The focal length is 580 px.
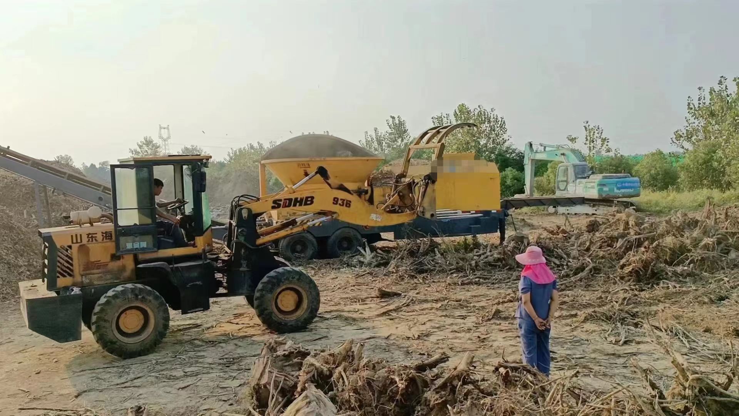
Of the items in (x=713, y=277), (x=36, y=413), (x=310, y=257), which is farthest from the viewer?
(x=310, y=257)

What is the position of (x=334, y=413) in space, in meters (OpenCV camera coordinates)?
(-0.24, 1.39, 3.95)

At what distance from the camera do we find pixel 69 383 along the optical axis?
6.01 metres

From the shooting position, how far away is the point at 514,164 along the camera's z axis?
110 feet

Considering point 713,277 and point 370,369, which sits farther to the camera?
point 713,277

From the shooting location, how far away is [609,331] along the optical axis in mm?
7129

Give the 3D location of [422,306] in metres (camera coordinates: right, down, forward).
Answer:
(0.81, 1.49, 8.88)

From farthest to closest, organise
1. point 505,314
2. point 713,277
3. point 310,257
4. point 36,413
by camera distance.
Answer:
point 310,257 > point 713,277 > point 505,314 > point 36,413

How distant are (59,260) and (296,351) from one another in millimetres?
3261

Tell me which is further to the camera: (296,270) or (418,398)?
(296,270)

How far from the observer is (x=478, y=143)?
3488 centimetres

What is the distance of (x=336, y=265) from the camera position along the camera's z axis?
12.7m

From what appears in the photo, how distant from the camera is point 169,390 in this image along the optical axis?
5.66m

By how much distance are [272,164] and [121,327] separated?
22.5ft

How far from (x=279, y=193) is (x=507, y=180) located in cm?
2295

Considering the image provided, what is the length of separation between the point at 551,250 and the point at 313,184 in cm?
493

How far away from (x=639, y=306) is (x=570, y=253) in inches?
118

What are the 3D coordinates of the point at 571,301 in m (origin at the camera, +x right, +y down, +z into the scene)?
(3.00, 1.39, 8.65)

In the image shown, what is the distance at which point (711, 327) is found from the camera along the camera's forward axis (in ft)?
23.1

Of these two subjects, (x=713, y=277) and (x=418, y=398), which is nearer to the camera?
(x=418, y=398)

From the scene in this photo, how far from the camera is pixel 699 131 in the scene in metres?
37.5

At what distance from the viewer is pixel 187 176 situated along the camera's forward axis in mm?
7246

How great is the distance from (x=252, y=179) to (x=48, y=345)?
32.7 metres
